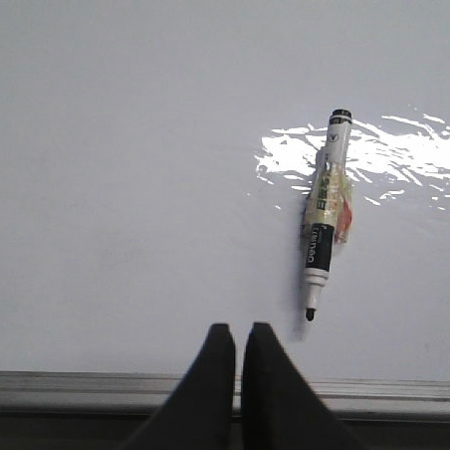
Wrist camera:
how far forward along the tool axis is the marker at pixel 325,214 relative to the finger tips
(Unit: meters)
0.182 meters
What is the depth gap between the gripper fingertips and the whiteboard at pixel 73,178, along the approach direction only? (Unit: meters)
0.217 meters
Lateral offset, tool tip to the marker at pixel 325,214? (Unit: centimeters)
right by 5.4 centimeters
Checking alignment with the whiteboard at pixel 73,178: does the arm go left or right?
left
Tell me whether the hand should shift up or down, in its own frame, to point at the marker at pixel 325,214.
down
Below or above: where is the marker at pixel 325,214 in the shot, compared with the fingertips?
above
